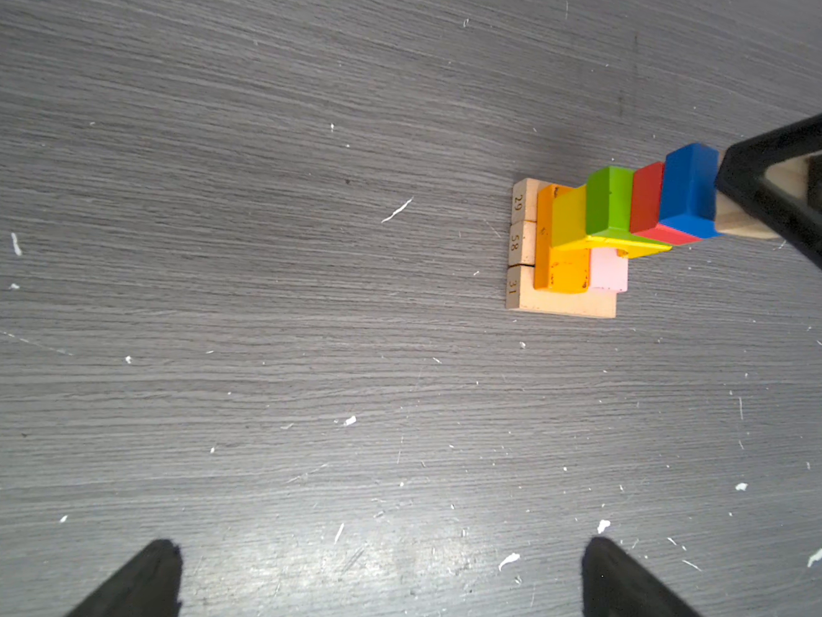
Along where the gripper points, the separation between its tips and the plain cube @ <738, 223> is 0.104 m.
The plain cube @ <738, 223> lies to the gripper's right.
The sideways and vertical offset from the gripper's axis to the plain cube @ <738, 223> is 0.148 m right and 0.047 m up.
